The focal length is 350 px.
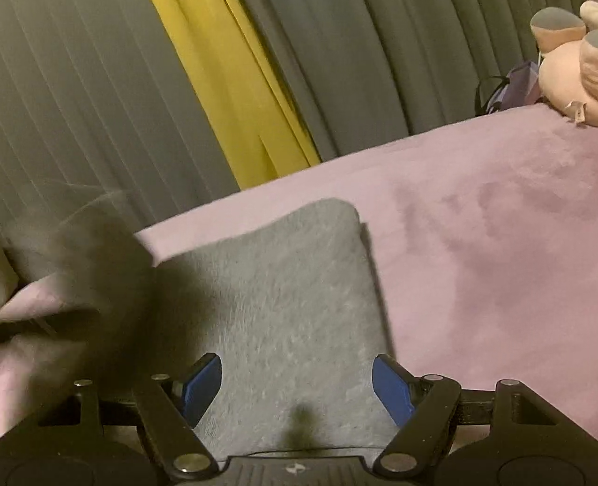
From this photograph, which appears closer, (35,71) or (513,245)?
(513,245)

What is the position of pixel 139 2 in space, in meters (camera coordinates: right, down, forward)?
(-0.559, -0.886, 0.944)

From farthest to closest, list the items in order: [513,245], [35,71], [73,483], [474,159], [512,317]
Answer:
[35,71] → [474,159] → [513,245] → [512,317] → [73,483]

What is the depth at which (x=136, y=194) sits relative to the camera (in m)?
1.34

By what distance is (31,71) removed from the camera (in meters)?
1.01

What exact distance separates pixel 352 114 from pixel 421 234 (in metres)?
1.01

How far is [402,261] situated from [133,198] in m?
1.32

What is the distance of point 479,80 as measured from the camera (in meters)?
1.15

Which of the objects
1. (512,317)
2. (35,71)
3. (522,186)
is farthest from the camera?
(35,71)

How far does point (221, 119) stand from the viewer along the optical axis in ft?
4.00

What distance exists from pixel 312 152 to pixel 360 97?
10.75 inches

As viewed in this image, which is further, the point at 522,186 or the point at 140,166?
the point at 140,166

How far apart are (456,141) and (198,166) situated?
102.6 centimetres

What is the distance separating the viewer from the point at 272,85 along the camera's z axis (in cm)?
114.3

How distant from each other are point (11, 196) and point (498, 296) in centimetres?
193.8

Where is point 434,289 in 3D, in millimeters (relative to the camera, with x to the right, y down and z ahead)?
(111, 36, 269)

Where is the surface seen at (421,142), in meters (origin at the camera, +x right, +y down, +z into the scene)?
(0.197, -0.167, 0.529)

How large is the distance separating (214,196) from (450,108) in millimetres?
990

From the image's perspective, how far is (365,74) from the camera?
1149 mm

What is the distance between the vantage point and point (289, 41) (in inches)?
43.10

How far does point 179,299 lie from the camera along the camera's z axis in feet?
1.06

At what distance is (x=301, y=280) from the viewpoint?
11.39 inches
